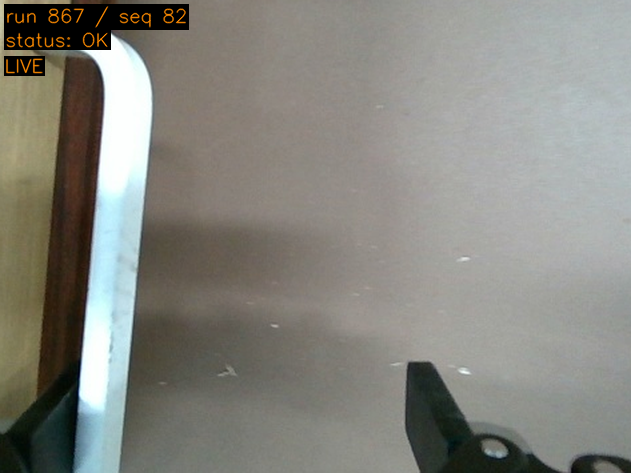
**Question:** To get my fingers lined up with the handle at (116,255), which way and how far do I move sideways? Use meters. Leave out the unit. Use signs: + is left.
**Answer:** 0.030

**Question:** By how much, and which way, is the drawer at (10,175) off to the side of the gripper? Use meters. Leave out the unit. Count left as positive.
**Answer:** 0.063

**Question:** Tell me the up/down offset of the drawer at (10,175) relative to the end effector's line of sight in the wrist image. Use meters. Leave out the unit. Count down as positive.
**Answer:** -0.069

